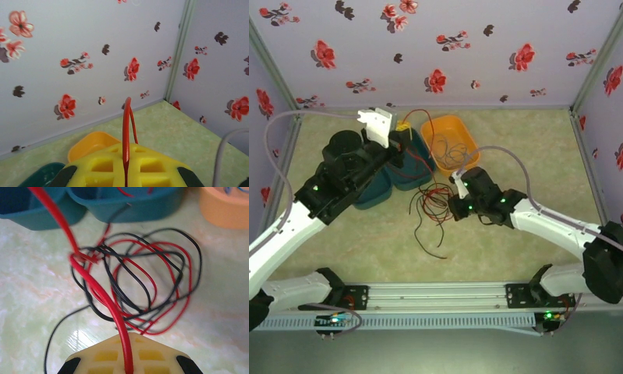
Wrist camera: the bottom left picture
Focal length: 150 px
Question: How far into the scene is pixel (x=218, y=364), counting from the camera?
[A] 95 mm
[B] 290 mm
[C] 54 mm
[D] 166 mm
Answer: [D] 166 mm

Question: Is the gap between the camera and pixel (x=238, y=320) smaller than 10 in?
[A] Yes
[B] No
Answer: [A] Yes

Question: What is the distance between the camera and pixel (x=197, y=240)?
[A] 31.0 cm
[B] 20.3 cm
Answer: [B] 20.3 cm

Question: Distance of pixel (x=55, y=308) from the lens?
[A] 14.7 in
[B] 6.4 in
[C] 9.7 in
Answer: [C] 9.7 in

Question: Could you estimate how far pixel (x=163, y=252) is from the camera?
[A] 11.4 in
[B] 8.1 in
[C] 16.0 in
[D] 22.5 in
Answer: [B] 8.1 in

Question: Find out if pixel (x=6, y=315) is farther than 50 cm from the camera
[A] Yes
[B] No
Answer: [B] No

